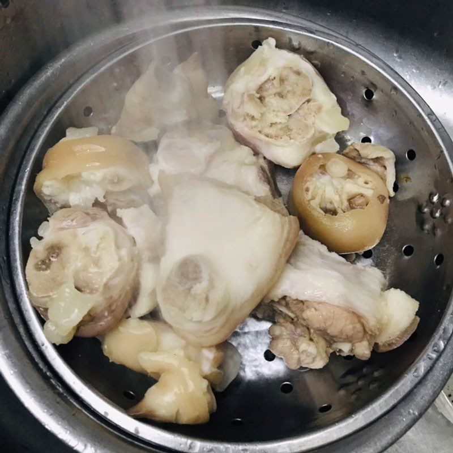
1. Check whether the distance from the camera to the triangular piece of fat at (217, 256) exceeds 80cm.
No
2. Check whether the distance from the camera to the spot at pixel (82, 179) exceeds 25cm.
Yes
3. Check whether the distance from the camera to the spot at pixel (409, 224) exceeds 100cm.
No
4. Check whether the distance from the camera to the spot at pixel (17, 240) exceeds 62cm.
No
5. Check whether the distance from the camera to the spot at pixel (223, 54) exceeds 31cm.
Yes
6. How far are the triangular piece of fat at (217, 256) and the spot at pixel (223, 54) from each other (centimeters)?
Approx. 16.8cm
